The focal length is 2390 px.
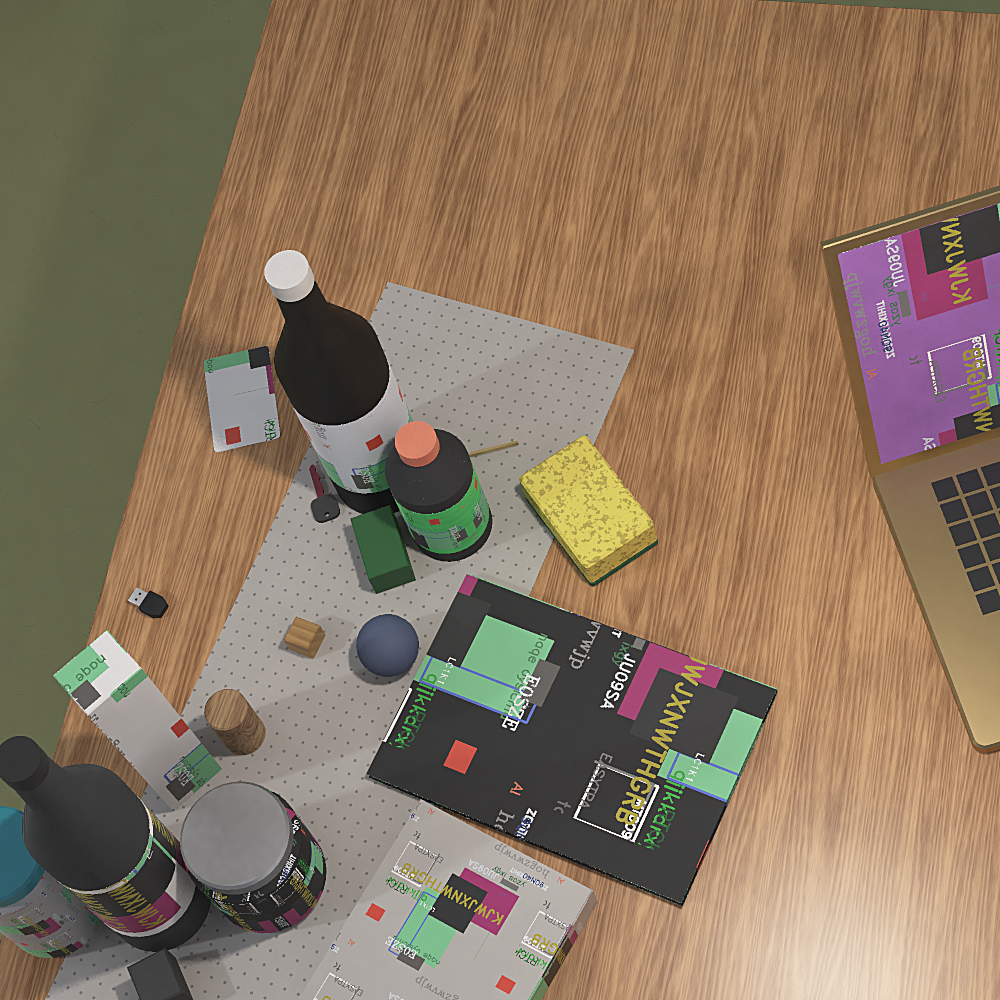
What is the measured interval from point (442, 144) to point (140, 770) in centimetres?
60.4

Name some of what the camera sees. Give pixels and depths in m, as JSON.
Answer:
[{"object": "box", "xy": [138, 720], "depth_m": 1.633}, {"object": "block", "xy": [382, 549], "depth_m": 1.791}]

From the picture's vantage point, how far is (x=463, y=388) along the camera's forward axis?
187.4 cm

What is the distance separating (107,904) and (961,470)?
687 millimetres

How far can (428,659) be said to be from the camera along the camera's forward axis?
5.798ft

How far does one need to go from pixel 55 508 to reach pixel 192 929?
1151mm

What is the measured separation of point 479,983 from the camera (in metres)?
1.636

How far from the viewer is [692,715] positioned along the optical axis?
5.621 feet

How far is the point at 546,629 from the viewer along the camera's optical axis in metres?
1.762

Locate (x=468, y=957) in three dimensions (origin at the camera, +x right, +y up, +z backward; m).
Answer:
(-0.022, -0.314, -1.645)

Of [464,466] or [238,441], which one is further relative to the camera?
[238,441]

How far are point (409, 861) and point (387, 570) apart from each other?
8.89 inches

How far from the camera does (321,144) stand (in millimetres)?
2000

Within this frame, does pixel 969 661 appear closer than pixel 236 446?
Yes

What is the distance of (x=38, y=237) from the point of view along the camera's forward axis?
2.952 meters

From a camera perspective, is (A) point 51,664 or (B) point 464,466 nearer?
(B) point 464,466

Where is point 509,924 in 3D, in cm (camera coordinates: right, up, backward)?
(0.7, -29.3, -165.0)

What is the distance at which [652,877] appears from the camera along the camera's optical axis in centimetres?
166.6
